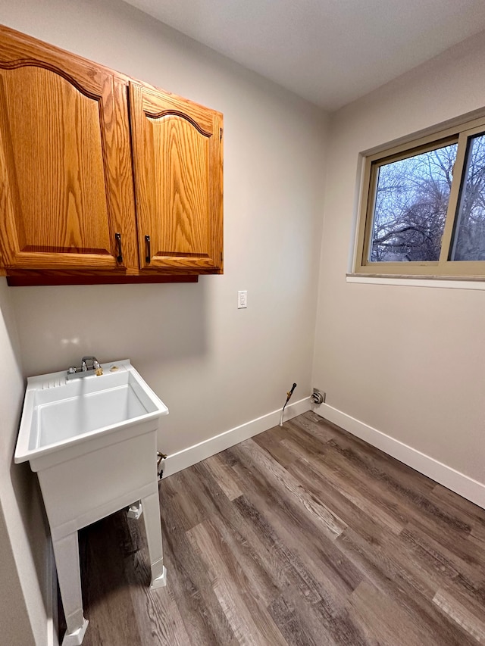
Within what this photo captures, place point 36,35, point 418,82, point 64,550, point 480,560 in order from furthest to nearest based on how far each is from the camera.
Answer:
point 418,82
point 480,560
point 36,35
point 64,550

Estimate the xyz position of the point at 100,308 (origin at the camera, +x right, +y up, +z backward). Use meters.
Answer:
(-0.72, 0.07, -1.31)

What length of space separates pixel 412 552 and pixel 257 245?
1905 mm

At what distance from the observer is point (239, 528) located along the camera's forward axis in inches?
53.7

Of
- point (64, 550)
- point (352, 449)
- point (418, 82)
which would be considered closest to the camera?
point (64, 550)

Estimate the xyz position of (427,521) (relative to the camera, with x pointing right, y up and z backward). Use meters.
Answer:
(1.03, -1.10, -1.43)

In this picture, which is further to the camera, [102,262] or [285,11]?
[285,11]

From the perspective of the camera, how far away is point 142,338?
146cm

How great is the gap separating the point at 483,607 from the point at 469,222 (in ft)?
6.07

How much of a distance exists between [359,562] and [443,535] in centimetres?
52

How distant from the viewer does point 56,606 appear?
1003 mm

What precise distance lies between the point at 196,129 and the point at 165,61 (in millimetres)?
518

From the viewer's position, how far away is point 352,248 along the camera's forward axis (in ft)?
6.69

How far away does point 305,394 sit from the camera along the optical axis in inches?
96.1

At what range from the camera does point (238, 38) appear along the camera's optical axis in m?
1.34

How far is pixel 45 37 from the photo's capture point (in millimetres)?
1034

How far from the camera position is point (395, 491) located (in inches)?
63.3

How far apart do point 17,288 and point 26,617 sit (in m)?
1.09

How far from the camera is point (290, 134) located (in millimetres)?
1812

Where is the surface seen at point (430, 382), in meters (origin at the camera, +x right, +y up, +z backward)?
(1.22, -0.38, -1.68)

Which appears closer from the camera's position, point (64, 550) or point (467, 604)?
point (64, 550)

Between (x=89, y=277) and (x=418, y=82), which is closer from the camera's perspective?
(x=89, y=277)

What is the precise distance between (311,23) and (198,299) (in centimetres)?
148
